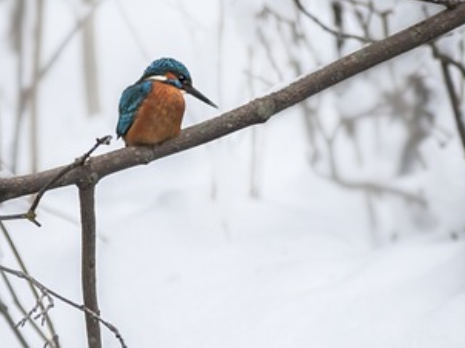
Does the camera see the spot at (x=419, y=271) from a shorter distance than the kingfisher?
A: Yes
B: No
B
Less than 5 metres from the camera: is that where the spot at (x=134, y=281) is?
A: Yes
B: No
A
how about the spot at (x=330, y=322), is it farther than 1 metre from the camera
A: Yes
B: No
A
